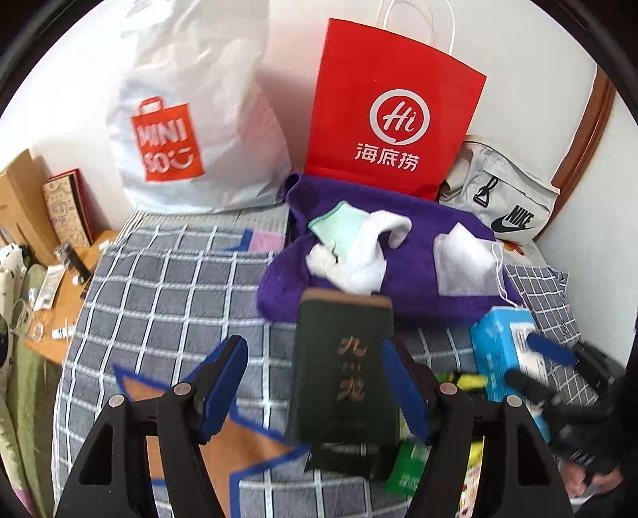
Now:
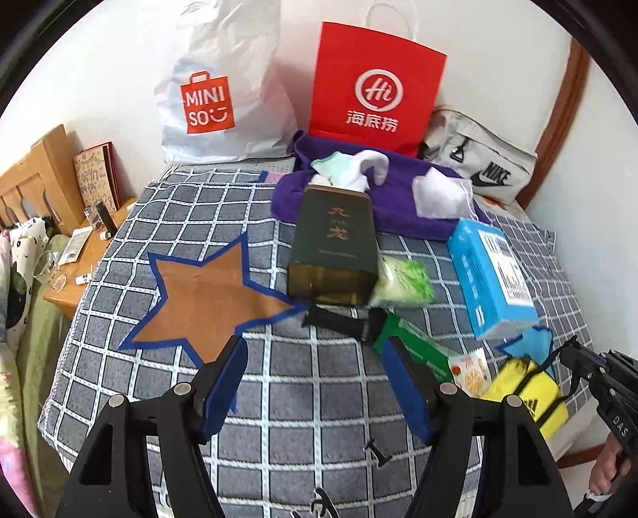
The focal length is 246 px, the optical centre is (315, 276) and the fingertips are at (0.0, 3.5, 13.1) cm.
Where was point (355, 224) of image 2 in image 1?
[372, 363]
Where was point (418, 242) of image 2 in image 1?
[438, 334]
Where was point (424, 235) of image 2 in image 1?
[445, 319]
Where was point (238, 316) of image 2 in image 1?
[230, 463]
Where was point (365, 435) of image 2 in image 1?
out of view
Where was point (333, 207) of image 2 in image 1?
[345, 337]
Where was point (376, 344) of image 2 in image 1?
[387, 482]
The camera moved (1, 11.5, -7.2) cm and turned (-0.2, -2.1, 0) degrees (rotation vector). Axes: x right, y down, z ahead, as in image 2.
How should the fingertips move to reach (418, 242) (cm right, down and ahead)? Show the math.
Same point in image 1: (438, 334)
Lens distortion: too large to triangulate
Depth by eye ≈ 32.5 cm
Right of the camera ≈ 14.6 cm
Down from the camera ≈ -4.9 cm
Offset = (right, down, depth) - fingertips = (14.6, -4.9, 32.5) - (0.0, 3.5, 13.1) = (14.6, -8.4, 19.4) cm
Is that point where the fingertips would close? no
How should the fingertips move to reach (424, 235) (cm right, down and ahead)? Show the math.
Same point in image 1: (445, 319)
Lens distortion: too large to triangulate
Depth by eye ≈ 31.8 cm
Right of the camera ≈ 15.3 cm
Down from the camera ≈ -5.8 cm
Offset = (right, down, depth) - fingertips = (15.3, -5.8, 31.8) - (0.0, 3.5, 13.1) = (15.3, -9.3, 18.7) cm
Is that point where the fingertips would close? no
